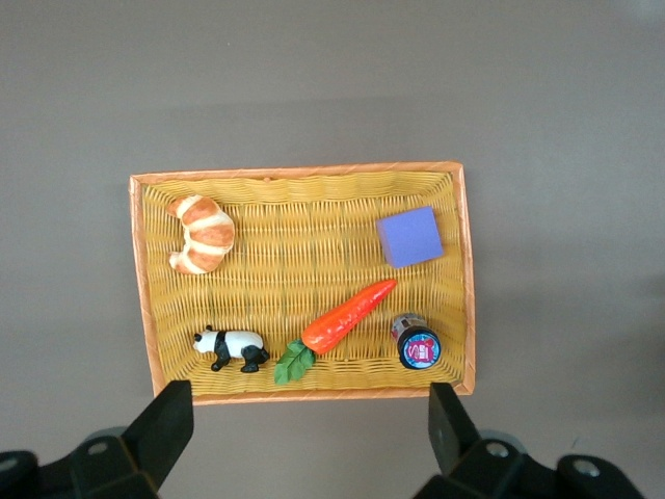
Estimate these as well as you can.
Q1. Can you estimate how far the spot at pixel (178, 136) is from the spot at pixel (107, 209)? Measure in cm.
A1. 13.6

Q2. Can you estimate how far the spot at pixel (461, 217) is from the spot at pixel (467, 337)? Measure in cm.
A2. 14.4

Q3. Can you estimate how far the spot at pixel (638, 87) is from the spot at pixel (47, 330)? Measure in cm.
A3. 85.6

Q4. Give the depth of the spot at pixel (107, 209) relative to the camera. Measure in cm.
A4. 53.2

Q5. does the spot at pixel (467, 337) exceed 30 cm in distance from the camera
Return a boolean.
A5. True

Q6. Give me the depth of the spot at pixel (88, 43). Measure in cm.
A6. 51.4

